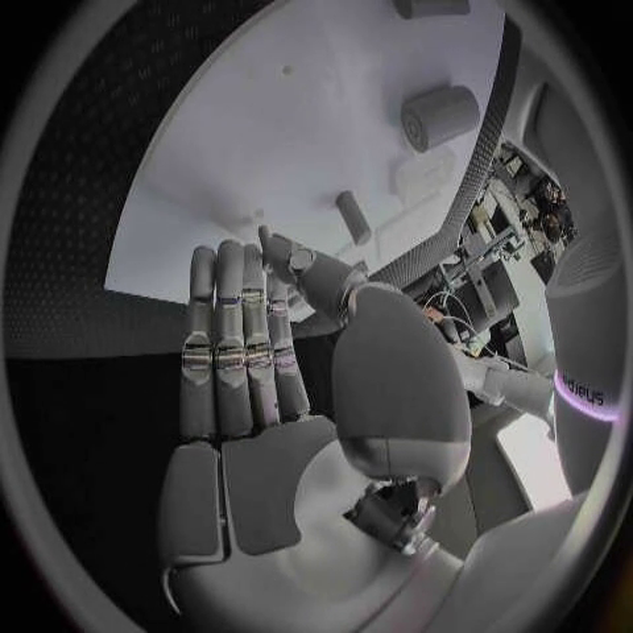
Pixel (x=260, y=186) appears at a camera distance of 10.6 cm.
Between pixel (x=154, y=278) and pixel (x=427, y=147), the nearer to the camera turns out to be pixel (x=427, y=147).
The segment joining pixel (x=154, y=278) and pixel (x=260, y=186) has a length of 12.3 cm.
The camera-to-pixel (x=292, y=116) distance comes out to 7.6 cm.
